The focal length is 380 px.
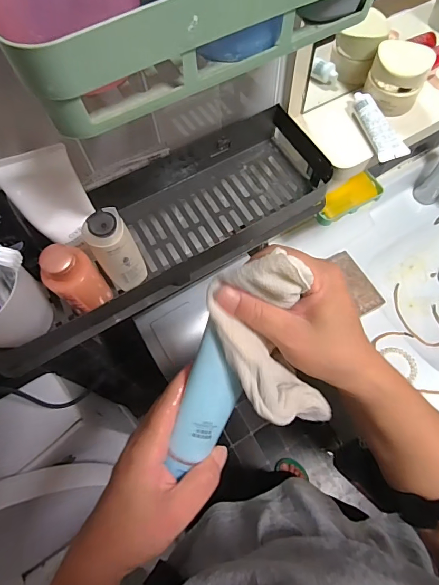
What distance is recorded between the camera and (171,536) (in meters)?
0.282

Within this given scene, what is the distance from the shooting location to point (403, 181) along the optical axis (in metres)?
0.809

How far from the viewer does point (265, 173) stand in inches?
18.36

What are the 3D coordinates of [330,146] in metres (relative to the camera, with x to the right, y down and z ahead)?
(0.134, -0.177, 0.446)

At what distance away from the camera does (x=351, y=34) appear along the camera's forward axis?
17.18 inches

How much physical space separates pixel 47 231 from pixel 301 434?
122.2cm

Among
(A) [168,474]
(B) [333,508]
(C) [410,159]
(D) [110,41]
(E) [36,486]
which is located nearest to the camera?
(D) [110,41]

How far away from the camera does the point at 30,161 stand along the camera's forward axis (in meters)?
0.291

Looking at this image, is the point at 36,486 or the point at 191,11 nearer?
the point at 191,11

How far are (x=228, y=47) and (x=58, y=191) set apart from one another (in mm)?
192

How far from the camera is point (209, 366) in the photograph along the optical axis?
0.930 feet

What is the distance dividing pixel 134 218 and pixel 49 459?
0.458m

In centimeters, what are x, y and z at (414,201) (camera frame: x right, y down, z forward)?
(44.8, -21.2, 85.5)

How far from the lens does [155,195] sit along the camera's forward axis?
1.506ft

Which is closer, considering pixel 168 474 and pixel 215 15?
pixel 215 15

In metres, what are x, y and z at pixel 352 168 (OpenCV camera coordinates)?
(0.157, -0.147, 0.437)

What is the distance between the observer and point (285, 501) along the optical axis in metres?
0.501

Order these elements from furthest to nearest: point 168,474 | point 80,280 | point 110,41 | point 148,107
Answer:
1. point 80,280
2. point 168,474
3. point 148,107
4. point 110,41

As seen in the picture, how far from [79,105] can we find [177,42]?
6.2cm

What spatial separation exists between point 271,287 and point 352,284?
1.802 feet

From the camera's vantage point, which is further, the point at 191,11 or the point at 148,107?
the point at 148,107

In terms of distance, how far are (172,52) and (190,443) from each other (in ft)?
0.857

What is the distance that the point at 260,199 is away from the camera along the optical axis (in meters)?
0.453
